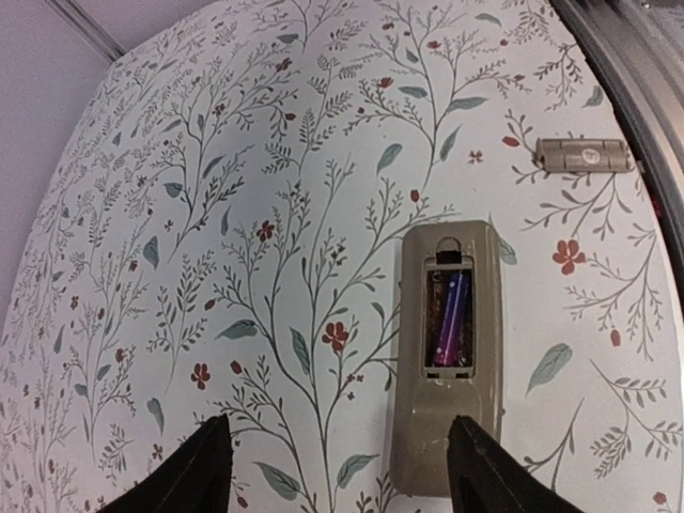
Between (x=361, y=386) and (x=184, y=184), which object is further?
(x=184, y=184)

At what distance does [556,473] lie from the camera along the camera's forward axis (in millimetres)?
127

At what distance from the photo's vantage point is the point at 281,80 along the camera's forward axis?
0.305 metres

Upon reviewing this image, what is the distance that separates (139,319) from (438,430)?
9.13 inches

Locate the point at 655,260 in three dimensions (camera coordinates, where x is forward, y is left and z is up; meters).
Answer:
(0.143, -0.167, -0.004)

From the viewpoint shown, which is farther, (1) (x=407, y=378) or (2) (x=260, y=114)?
(2) (x=260, y=114)

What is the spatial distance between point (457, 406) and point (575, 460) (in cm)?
6.9

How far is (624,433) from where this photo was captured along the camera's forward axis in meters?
0.120

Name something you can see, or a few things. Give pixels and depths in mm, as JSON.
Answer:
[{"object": "remote control", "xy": [447, 363], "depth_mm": 149}]

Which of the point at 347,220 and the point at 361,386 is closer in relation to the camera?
the point at 361,386

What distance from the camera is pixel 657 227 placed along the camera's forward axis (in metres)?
0.148

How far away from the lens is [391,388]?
0.173 metres

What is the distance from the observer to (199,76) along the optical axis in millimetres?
373

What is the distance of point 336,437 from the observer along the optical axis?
0.564ft

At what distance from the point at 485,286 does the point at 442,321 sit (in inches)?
0.98

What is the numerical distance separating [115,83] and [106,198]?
0.300 m

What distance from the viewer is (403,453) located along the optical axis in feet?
0.465

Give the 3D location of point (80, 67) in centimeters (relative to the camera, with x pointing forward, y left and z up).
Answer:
(52.1, 49.9, 35.5)
